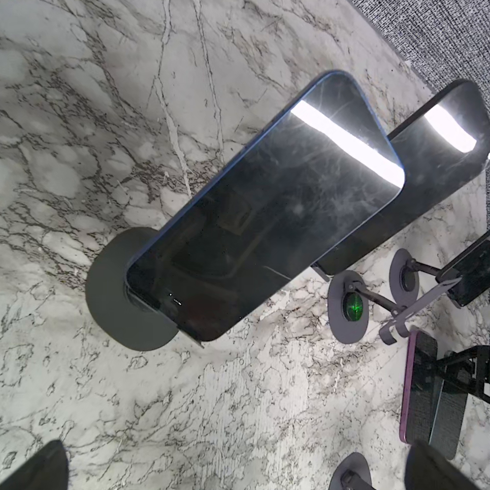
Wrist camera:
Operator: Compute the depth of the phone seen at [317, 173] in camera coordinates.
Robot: 16.0 centimeters
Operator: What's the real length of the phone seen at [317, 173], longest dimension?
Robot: 14.0 centimeters
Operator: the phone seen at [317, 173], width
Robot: 6.8 centimeters
